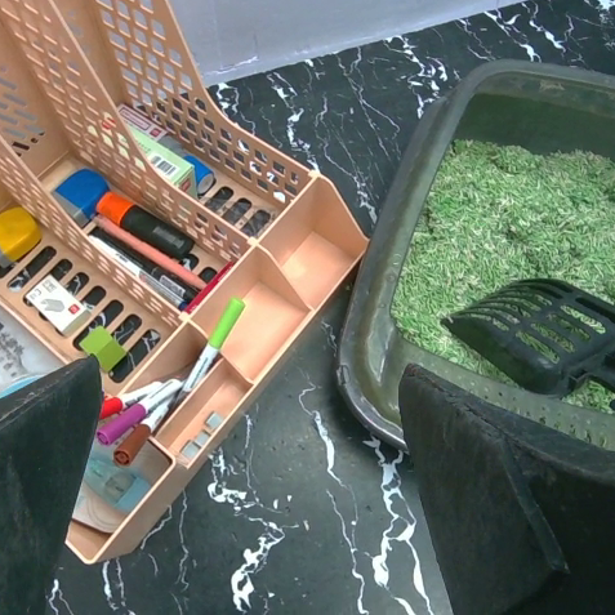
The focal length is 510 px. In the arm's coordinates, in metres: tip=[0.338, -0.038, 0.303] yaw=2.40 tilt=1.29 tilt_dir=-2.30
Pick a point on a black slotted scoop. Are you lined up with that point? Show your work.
Black slotted scoop: at (547, 331)
Where the gripper would land if it went straight down: (259, 475)
Offset right in the image ~ 0.217 m
Offset up in the image ~ 0.095 m
Image right, in the arm's axes = (cos(yaw), sin(yaw)) = (cos(2.40), sin(2.40)) = (-0.737, 0.675)
Image up, in the arm's axes = (-sin(yaw), cos(yaw)) = (-0.675, -0.737)
Move = offset right * image right + offset up * image up = 0.217 * (-0.737, 0.675) + 0.095 * (-0.675, -0.737) = (-0.224, 0.076) m
Target = tip + move = (0.338, -0.038) + (-0.224, 0.076) = (0.114, 0.038) m
Distance to move = sqrt((-0.224)**2 + 0.076**2) = 0.237 m
Lined up (within 0.02 m)? 0.237 >= 0.02, so no
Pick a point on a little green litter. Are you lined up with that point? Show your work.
Little green litter: at (512, 214)
Where the gripper would land if it went straight down: (259, 475)
Offset right in the image ~ 0.231 m
Offset up in the image ~ 0.222 m
Image right, in the arm's axes = (cos(yaw), sin(yaw)) = (cos(2.40), sin(2.40)) = (-0.737, 0.675)
Image up, in the arm's axes = (-sin(yaw), cos(yaw)) = (-0.675, -0.737)
Move = offset right * image right + offset up * image up = 0.231 * (-0.737, 0.675) + 0.222 * (-0.675, -0.737) = (-0.320, -0.008) m
Target = tip + move = (0.338, -0.038) + (-0.320, -0.008) = (0.018, -0.046) m
Distance to move = sqrt((-0.320)**2 + (-0.008)**2) = 0.320 m
Lined up (within 0.02 m)? 0.320 >= 0.02, so no
